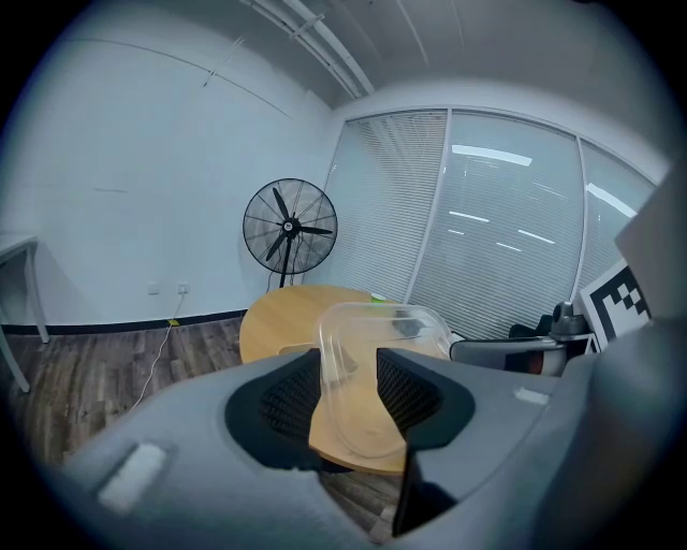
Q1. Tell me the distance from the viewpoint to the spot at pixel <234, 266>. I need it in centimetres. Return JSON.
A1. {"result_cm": 132.2}

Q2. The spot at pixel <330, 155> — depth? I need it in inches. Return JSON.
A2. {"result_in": 61.6}

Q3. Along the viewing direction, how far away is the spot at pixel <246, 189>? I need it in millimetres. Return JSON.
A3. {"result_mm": 1167}

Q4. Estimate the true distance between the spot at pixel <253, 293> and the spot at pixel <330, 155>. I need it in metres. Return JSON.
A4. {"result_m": 1.709}

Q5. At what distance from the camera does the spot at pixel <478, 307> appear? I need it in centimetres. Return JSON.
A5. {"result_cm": 84.4}

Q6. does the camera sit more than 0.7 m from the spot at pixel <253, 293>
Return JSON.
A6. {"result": true}

